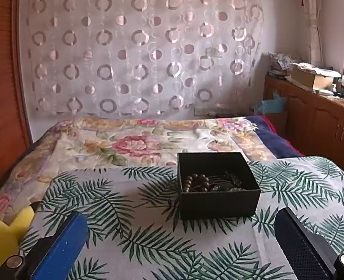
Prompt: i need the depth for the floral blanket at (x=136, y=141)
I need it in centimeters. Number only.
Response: 129.0

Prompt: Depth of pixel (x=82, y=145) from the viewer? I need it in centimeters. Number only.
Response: 119.1

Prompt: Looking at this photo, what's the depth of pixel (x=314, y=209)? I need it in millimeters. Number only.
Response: 365

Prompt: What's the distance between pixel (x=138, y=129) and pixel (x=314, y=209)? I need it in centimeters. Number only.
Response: 117.9

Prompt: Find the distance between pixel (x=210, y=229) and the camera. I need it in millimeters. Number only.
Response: 343

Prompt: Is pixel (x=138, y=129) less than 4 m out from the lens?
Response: yes

